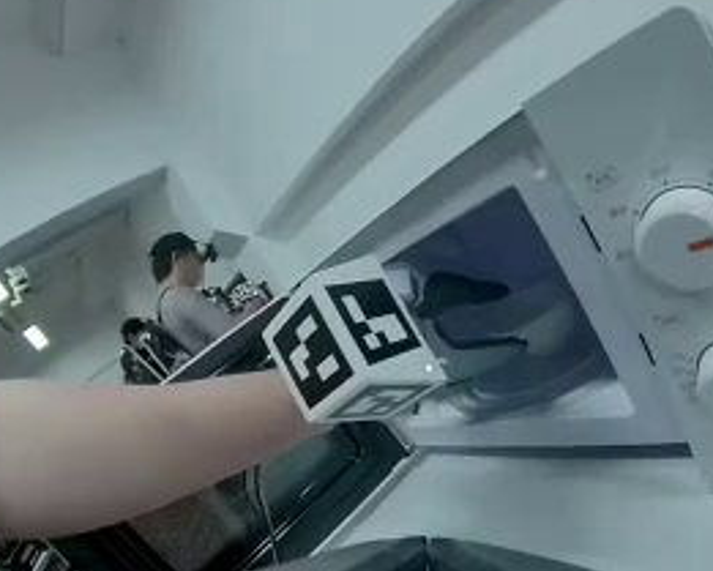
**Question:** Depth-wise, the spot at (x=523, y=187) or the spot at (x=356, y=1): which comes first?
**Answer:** spot at (x=523, y=187)

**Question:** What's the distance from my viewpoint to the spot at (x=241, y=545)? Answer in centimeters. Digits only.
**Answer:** 39

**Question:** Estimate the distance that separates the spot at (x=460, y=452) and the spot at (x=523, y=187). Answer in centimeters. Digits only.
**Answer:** 32

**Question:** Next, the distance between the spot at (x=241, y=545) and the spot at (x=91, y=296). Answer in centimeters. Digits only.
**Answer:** 534

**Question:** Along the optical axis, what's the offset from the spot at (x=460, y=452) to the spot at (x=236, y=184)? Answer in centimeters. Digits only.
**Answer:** 205

